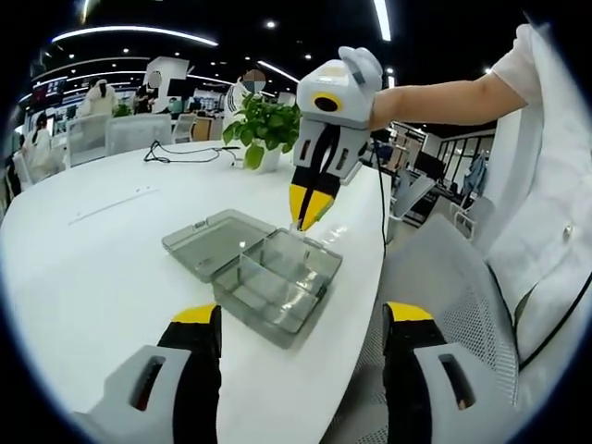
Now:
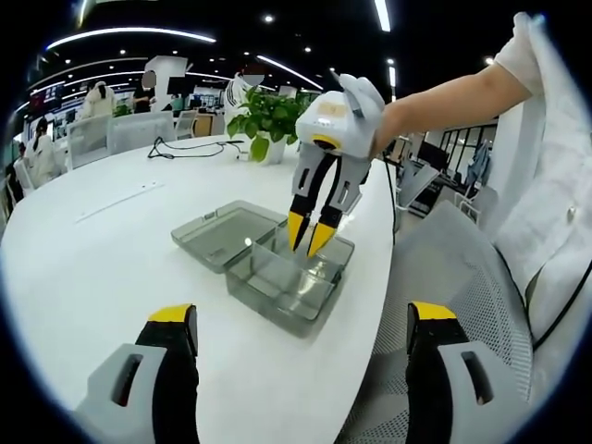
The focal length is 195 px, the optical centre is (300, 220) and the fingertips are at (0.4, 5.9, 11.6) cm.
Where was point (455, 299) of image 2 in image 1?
[442, 313]
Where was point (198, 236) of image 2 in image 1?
[188, 244]
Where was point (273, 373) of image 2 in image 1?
[256, 381]
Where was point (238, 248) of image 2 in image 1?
[226, 258]
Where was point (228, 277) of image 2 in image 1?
[214, 286]
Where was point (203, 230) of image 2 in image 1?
[194, 239]
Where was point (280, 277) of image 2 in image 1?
[266, 288]
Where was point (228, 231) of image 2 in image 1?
[217, 241]
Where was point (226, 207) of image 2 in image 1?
[217, 216]
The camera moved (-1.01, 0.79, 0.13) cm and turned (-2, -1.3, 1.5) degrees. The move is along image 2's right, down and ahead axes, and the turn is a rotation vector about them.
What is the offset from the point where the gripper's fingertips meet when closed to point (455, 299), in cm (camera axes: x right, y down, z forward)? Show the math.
In image 1: (442, 313)
Lens distortion: too large to triangulate
Depth ≈ 17.7 cm
Right of the camera ≈ 20.1 cm
Down from the camera ≈ 10.2 cm
Offset = (right, down, depth) - fingertips = (20.1, 10.2, 17.7) - (0.4, 5.9, 11.6) = (19.7, 4.3, 6.1) cm
Is that point where the fingertips would close? no
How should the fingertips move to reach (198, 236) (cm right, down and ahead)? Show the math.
In image 1: (188, 244)
Lens distortion: too large to triangulate
Depth ≈ 25.8 cm
Right of the camera ≈ -15.0 cm
Down from the camera ≈ 2.3 cm
Offset = (right, down, depth) - fingertips = (-15.0, 2.3, 25.8) - (0.4, 5.9, 11.6) = (-15.4, -3.6, 14.2) cm
Is that point where the fingertips would close? no
